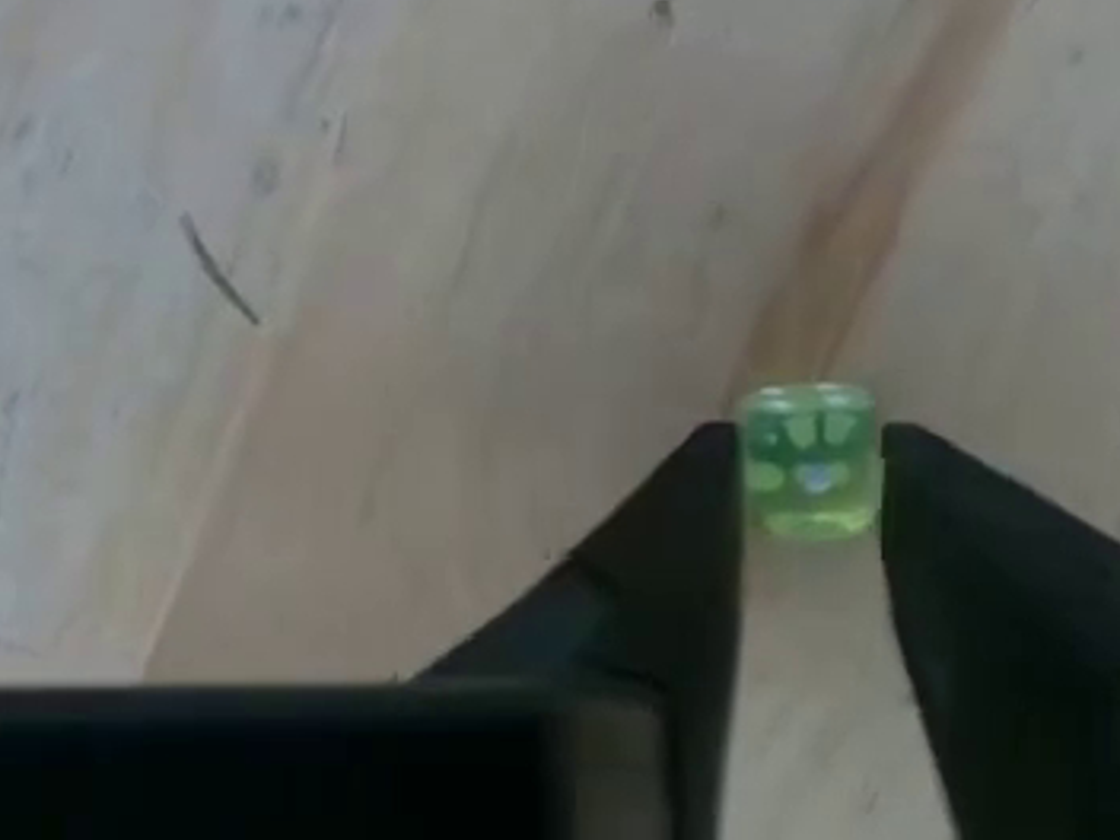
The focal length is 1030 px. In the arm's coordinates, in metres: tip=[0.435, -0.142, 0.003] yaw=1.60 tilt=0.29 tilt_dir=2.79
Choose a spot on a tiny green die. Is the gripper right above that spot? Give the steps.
Tiny green die: at (806, 453)
Going straight down, the gripper lands at: (806, 457)
Error right in the picture ~ 0.000 m
Error up in the picture ~ 0.001 m
Picture right, in the arm's axes = (cos(yaw), sin(yaw)) = (cos(1.60), sin(1.60)) = (-0.029, 1.000)
Picture up, in the arm's axes = (-sin(yaw), cos(yaw)) = (-1.000, -0.029)
Move = error right * picture right + error up * picture up = 0.000 * (-0.029, 1.000) + 0.001 * (-1.000, -0.029) = (-0.001, 0.000) m
New position = tip + move = (0.435, -0.142) + (-0.001, 0.000) = (0.434, -0.142) m
Distance to move = sqrt((-0.001)**2 + 0.000**2) = 0.001 m
Lined up (within 0.02 m)? 0.001 < 0.02, so yes
